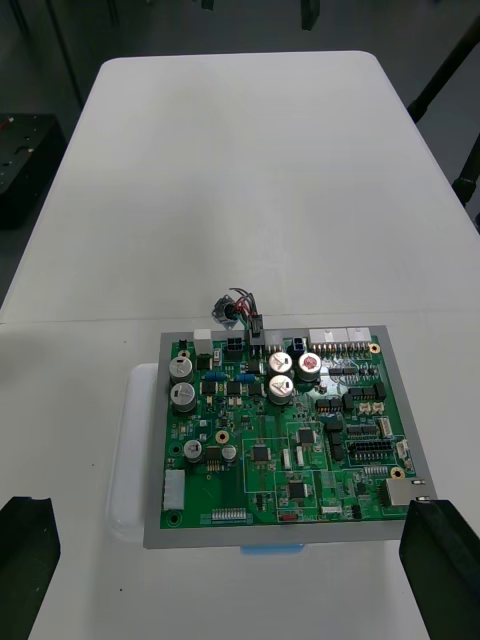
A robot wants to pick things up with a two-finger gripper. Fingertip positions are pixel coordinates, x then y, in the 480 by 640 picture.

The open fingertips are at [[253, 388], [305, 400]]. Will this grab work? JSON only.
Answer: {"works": true}

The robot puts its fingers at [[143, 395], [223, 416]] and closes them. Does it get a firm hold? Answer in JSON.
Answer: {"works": true}

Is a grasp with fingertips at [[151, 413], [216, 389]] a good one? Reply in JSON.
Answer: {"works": true}

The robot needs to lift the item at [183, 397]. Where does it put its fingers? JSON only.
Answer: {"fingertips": [[150, 417], [217, 384]]}

